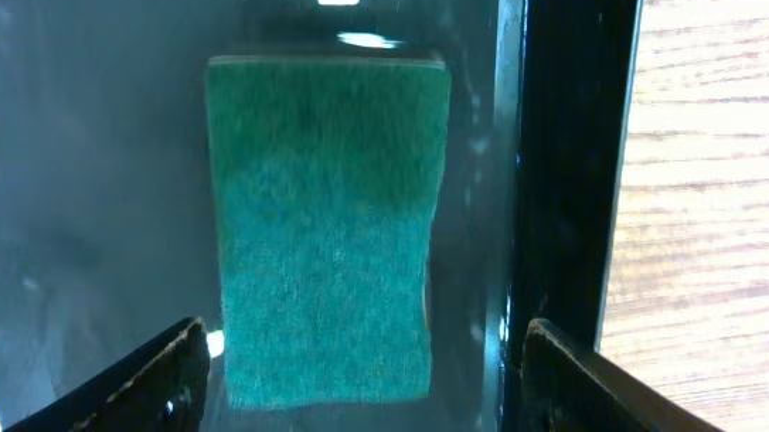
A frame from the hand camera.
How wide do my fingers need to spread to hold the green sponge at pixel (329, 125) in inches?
2.0 inches
